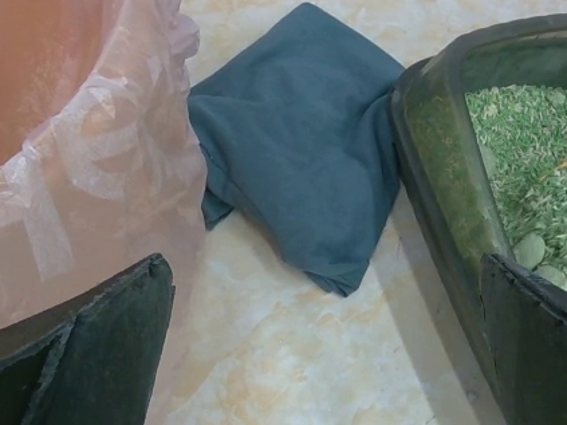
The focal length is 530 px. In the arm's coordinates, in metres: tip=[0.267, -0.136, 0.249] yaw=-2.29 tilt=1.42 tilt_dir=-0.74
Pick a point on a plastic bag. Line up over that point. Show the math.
Plastic bag: at (46, 166)
Where the gripper would land: (282, 411)
Gap right in the picture ≈ -0.078 m
Gap up in the picture ≈ 0.018 m
Picture right, in the arm's axes = (cos(yaw), sin(yaw)) = (cos(-2.29), sin(-2.29)) = (-0.659, -0.752)
Picture up, in the arm's axes = (-sin(yaw), cos(yaw)) = (0.752, -0.659)
Move = gap right * picture right + gap up * picture up = -0.078 * (-0.659, -0.752) + 0.018 * (0.752, -0.659) = (0.065, 0.047) m
Target = tip + move = (0.267, -0.136) + (0.065, 0.047) = (0.332, -0.089) m
Length of the move = sqrt(0.065^2 + 0.047^2) = 0.080 m
Lined up to begin with (within 0.02 m)? 0.080 >= 0.02, so no
